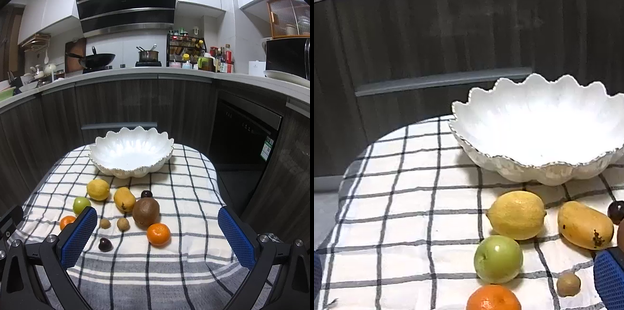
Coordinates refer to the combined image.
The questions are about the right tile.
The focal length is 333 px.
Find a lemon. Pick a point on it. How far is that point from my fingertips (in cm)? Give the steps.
Where the fingertips would meet: at (456, 241), depth ≈ 13.1 cm
Lemon: at (517, 215), depth ≈ 33.8 cm
Forward = object depth − fingertip depth = 33.8 − 13.1 = 20.7 cm
Right of the fingertips ≈ 6.2 cm
Down from the fingertips ≈ 2.8 cm
Distance = √(forward² + right² + down²) = √(20.7² + 6.2² + 2.8²) = 21.8 cm
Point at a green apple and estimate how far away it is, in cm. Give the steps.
Pixel: (498, 259)
Edges: (474, 259), (523, 259)
Span in the image = 523 − 474 = 49 px
Real span ≈ 4.7 cm
Distance from the camera = focal length × real span / span in the image = 333 × 4.7 / 49 = 31.9 cm
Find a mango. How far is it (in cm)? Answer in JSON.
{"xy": [584, 224], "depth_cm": 32.4}
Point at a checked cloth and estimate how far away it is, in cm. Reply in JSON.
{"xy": [408, 220], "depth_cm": 41.0}
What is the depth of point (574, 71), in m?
1.006
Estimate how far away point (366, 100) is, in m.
1.072
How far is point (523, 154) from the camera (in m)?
0.497
